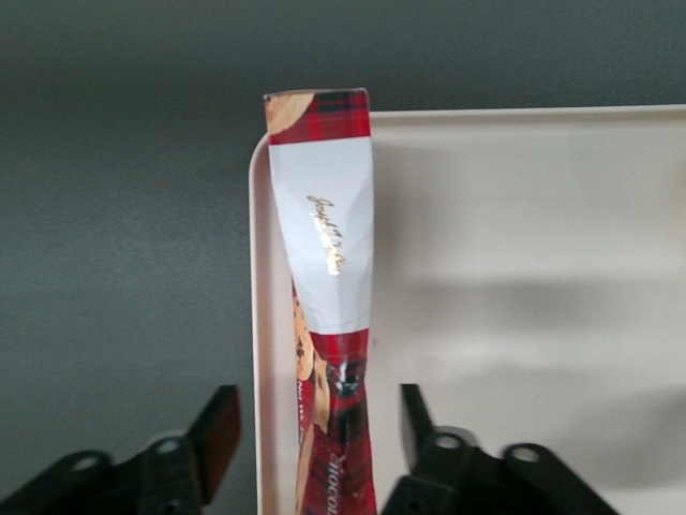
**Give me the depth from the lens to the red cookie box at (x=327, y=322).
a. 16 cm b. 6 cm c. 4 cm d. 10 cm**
a

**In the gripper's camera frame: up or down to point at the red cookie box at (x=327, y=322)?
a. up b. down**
a

